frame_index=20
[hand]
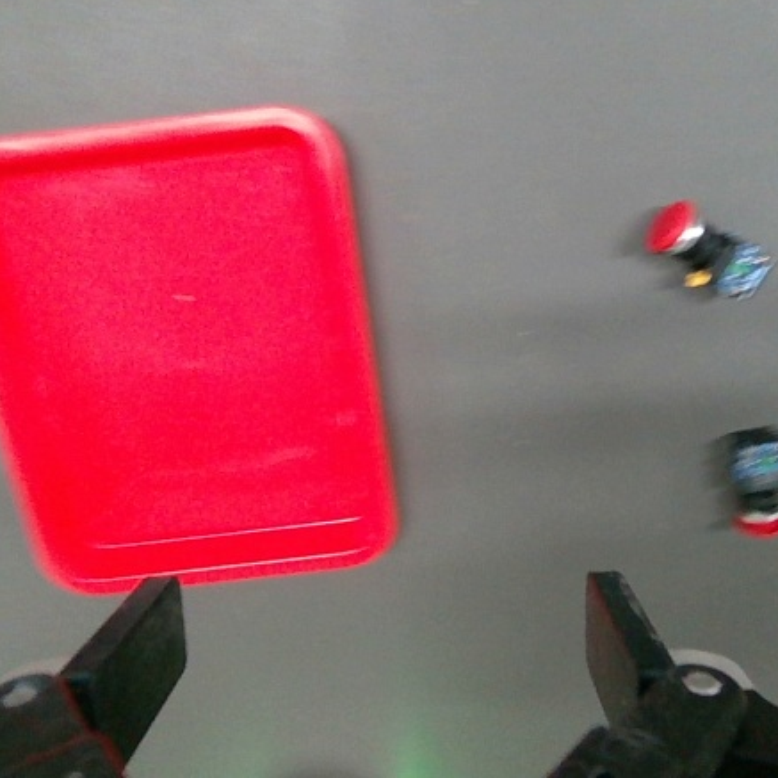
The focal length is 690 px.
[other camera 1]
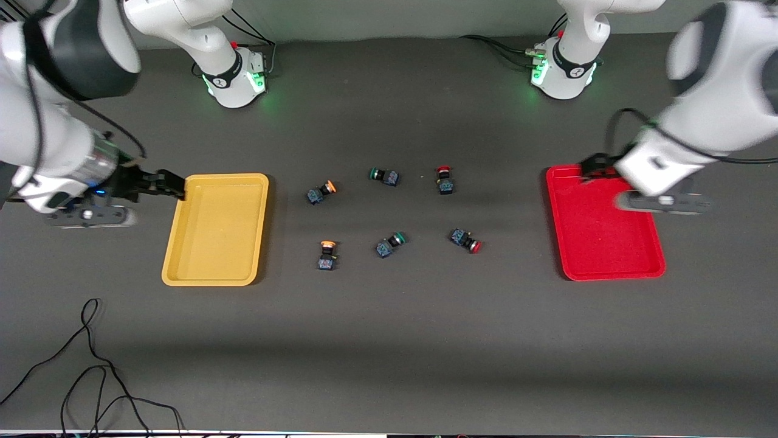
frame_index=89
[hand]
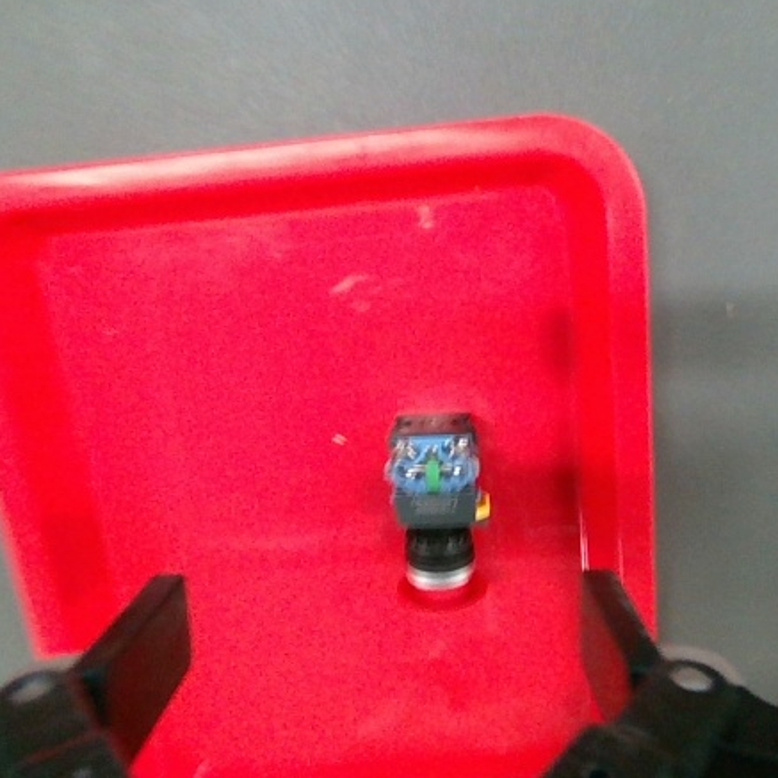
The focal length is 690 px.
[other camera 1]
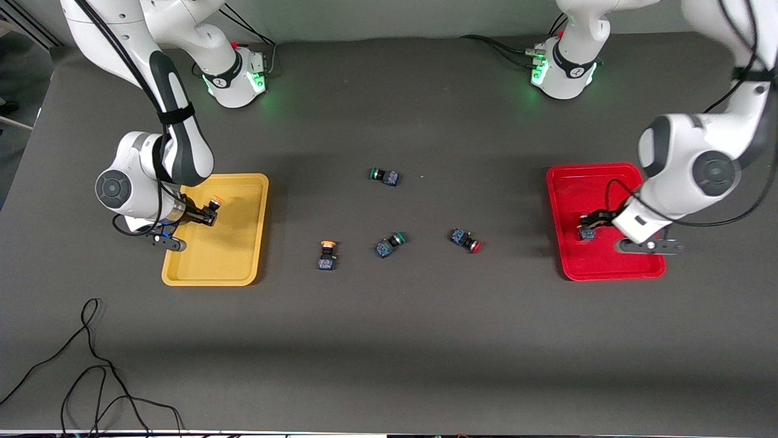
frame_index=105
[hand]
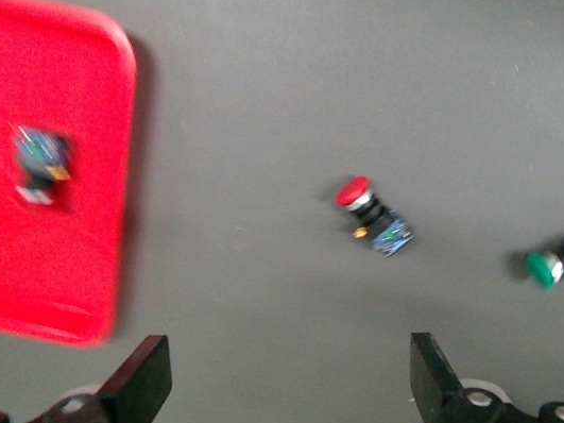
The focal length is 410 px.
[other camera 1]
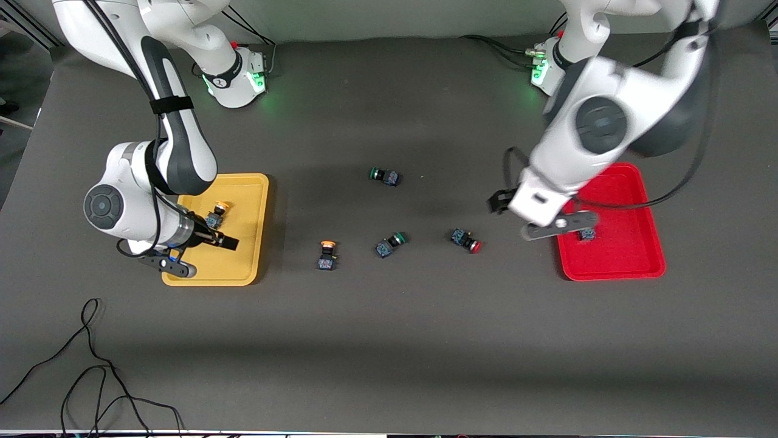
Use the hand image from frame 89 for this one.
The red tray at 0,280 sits 21.0cm from the gripper's fingertips.
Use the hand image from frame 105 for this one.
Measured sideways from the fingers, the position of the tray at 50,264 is 27.8cm to the left.
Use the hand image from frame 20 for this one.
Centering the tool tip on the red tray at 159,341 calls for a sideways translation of 18.5cm to the left.
